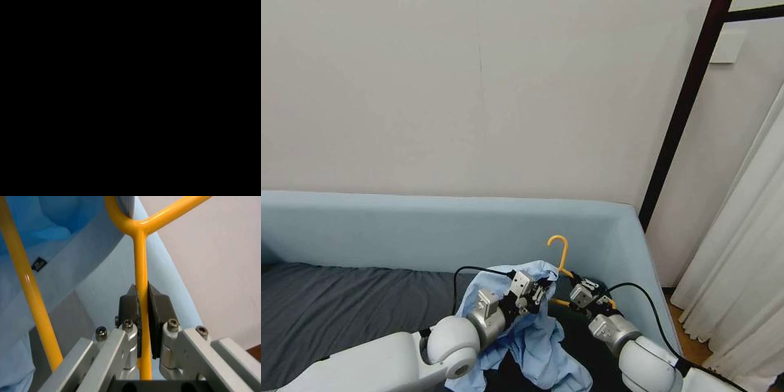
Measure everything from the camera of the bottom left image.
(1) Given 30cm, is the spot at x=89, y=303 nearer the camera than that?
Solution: No
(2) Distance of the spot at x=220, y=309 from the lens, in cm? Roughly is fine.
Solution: 59
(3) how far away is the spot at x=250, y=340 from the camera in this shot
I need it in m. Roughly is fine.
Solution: 0.57
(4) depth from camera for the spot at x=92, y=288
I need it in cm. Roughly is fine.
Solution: 56
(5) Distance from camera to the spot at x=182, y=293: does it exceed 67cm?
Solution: No
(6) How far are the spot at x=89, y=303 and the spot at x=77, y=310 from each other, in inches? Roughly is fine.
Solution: 2
